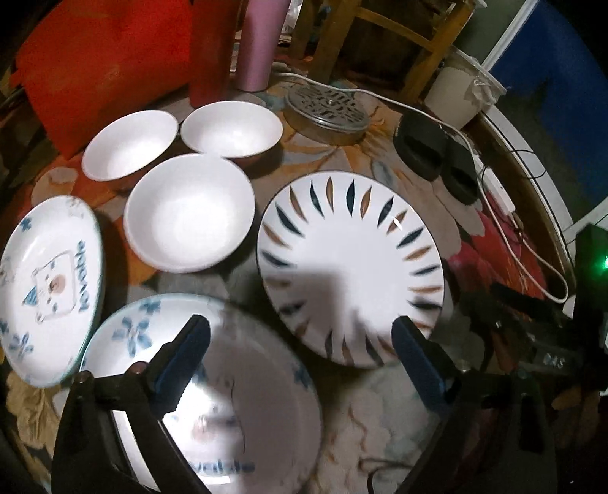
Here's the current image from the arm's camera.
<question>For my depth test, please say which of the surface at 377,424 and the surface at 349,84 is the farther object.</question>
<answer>The surface at 349,84.</answer>
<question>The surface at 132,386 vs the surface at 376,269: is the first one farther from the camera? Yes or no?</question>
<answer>No.</answer>
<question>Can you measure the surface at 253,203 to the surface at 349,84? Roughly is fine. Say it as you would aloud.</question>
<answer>Four hundred eighty-seven millimetres.</answer>
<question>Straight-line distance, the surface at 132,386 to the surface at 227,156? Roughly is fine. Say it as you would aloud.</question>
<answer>One hundred ninety-three millimetres.</answer>
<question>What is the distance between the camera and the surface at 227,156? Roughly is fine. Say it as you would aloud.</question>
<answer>One hundred ninety-two millimetres.</answer>
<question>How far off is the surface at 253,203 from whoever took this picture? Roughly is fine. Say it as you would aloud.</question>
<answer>One hundred seventy-eight millimetres.</answer>
